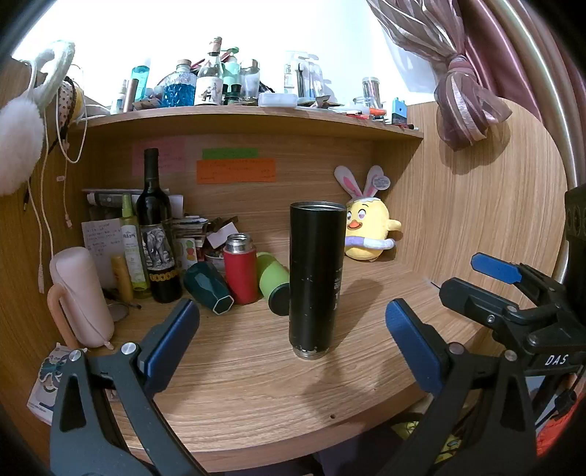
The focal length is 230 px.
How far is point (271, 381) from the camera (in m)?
0.240
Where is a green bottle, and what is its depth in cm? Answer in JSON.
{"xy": [129, 222], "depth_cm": 34.3}
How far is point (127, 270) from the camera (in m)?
0.360
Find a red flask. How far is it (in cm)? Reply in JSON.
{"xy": [238, 250], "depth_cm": 37.7}
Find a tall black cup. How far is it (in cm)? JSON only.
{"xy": [318, 223], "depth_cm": 22.0}
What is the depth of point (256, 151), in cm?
55.1
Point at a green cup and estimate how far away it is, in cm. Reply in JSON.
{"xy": [271, 273], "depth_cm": 40.6}
